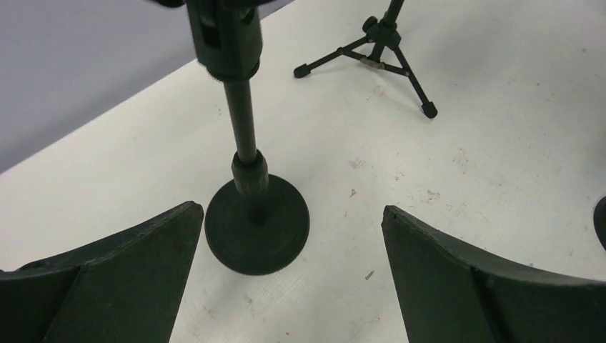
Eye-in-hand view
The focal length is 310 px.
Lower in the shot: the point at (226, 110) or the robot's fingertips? The robot's fingertips are lower in the shot.
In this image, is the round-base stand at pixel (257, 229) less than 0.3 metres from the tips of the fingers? yes
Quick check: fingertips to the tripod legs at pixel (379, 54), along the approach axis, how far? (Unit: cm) 31 centimetres from the fingertips.
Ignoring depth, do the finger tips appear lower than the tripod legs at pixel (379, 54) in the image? Yes.
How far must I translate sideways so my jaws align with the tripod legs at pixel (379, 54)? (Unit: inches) Roughly 4 inches to the right for the tripod legs at pixel (379, 54).
